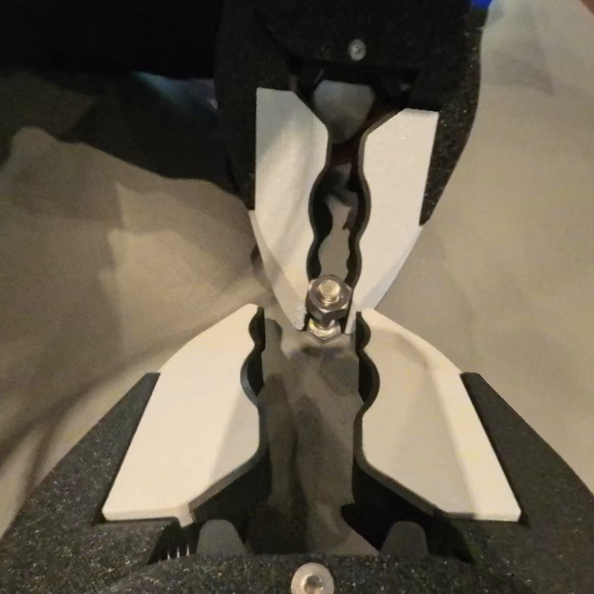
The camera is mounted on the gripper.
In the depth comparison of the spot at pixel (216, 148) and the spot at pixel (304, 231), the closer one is the spot at pixel (304, 231).
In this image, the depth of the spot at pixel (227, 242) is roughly 19.6 cm.
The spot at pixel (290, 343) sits 16.7 cm from the camera.
